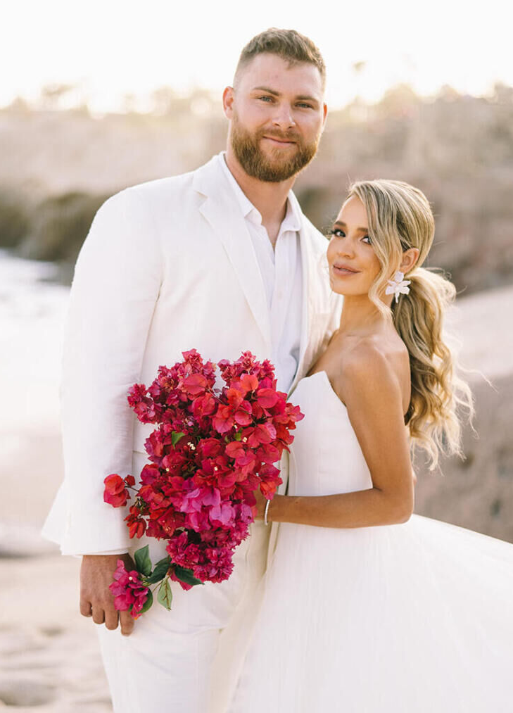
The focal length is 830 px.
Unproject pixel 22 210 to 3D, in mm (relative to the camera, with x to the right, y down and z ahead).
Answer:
(-4972, -3113, 17799)

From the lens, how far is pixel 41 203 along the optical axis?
17148 mm

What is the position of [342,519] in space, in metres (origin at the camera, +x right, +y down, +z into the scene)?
(0.27, 0.51, 2.56)

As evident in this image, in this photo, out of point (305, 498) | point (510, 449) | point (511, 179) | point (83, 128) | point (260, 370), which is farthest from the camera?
point (83, 128)

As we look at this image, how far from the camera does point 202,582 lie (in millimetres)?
2236

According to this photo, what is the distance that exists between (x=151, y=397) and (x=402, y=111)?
1320 centimetres

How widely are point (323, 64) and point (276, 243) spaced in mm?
640

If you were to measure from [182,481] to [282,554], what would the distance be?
67 cm

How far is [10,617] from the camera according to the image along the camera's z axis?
496cm

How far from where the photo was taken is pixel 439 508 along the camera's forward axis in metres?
5.46

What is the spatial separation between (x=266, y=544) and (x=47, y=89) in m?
18.6

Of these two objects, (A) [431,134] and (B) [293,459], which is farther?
(A) [431,134]

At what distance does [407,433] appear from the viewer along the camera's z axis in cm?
264

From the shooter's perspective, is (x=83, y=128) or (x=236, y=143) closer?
(x=236, y=143)

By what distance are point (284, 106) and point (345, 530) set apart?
4.55 ft

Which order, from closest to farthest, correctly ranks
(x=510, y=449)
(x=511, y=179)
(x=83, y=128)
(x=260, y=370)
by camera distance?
(x=260, y=370)
(x=510, y=449)
(x=511, y=179)
(x=83, y=128)

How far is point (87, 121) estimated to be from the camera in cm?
1864

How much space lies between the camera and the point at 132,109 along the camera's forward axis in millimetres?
18796

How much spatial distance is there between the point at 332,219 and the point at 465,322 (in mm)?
6121

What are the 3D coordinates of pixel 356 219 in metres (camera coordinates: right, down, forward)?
(0.34, -0.46, 2.81)

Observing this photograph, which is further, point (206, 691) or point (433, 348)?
point (433, 348)

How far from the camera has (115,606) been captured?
2319 mm

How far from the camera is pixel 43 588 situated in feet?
18.1
